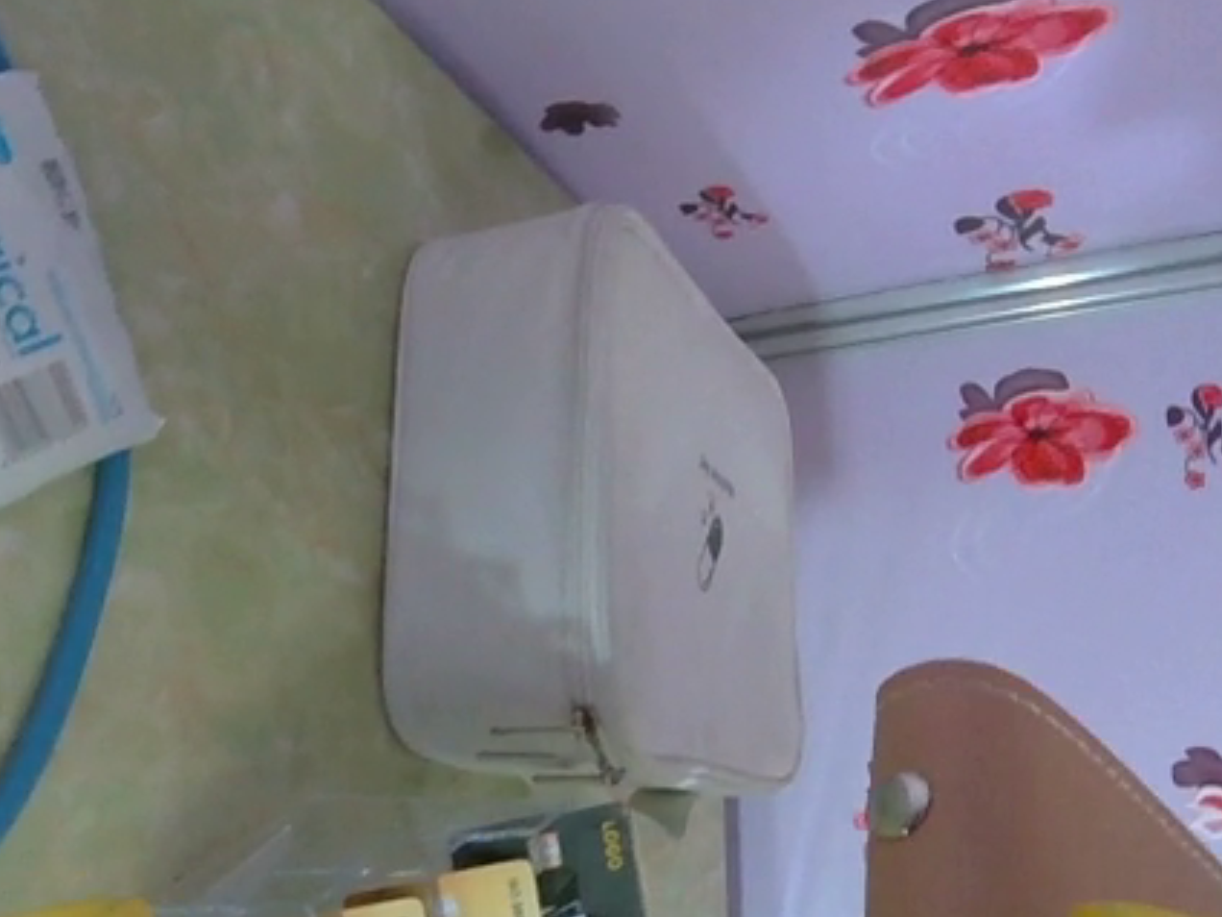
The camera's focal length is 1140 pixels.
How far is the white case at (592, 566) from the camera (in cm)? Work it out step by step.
Physical span: about 21.2 cm
Endpoints: (592, 206), (592, 771)
Span in pixels = 771 - 206 = 565 px
Distance from the camera = focal length * physical span / span in pixels = 1140 * 21.2 / 565 = 42.8 cm
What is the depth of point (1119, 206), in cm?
70.2
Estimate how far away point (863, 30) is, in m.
0.53
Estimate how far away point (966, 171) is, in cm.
65.5
